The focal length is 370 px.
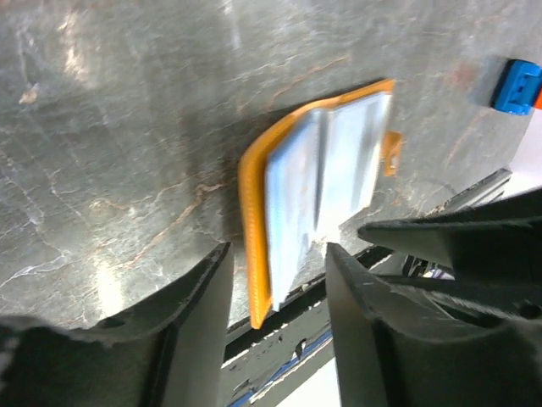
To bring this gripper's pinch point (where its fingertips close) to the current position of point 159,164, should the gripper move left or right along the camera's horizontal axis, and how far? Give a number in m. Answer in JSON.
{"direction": "left", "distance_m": 0.050}

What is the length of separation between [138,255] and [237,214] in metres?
0.057

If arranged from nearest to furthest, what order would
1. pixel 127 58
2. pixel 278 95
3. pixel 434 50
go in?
pixel 127 58
pixel 278 95
pixel 434 50

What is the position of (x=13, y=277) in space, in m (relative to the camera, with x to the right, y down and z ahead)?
(-0.094, 0.027, 0.136)

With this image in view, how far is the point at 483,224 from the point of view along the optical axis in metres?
0.188

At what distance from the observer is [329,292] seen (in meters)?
0.142

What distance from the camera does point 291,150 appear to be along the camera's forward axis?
0.571 ft

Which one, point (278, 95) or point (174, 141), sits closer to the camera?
point (174, 141)

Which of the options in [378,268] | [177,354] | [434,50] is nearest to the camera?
[177,354]

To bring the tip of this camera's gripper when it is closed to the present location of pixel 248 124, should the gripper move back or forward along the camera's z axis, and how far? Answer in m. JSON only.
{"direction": "forward", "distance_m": 0.033}

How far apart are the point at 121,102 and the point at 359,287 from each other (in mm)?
105

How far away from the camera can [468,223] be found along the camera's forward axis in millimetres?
191

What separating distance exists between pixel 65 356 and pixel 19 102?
0.103m

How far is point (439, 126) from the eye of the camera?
34.5 centimetres

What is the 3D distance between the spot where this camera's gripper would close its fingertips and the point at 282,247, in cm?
3.6

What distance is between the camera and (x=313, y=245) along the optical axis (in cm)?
28.0

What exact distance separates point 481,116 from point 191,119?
39.1cm

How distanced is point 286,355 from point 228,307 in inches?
8.66

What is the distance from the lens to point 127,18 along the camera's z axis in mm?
124

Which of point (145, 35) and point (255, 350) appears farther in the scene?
point (255, 350)

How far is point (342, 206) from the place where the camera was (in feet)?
0.859

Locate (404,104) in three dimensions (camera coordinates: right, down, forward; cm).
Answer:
(10.3, -7.6, 28.0)

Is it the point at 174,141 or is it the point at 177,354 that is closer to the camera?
the point at 177,354

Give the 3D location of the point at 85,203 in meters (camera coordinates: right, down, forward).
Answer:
(-0.071, 0.000, 0.143)

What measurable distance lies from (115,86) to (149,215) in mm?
58

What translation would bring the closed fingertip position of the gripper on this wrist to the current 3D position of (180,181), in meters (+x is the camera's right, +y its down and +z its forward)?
(-0.044, -0.029, 0.020)

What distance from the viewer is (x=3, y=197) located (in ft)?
0.404
